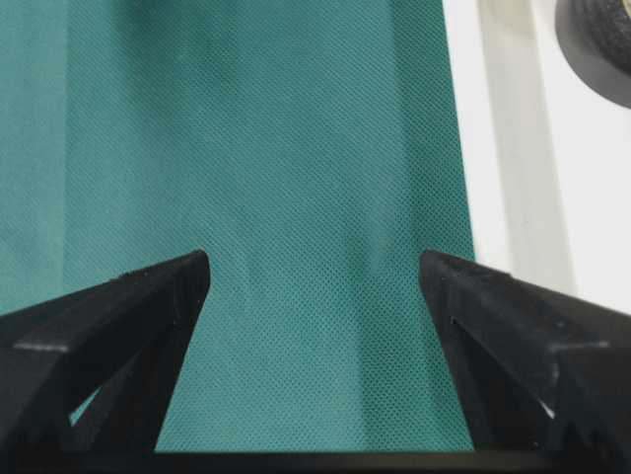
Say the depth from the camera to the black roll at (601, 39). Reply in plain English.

The black roll at (601, 39) is at a depth of 0.217 m.

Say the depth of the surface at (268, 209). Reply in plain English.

The surface at (268, 209) is at a depth of 0.230 m.

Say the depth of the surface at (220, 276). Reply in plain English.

The surface at (220, 276) is at a depth of 0.227 m.

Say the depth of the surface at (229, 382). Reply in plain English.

The surface at (229, 382) is at a depth of 0.220 m.

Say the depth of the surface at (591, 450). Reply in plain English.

The surface at (591, 450) is at a depth of 0.079 m.

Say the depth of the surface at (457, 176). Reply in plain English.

The surface at (457, 176) is at a depth of 0.229 m.

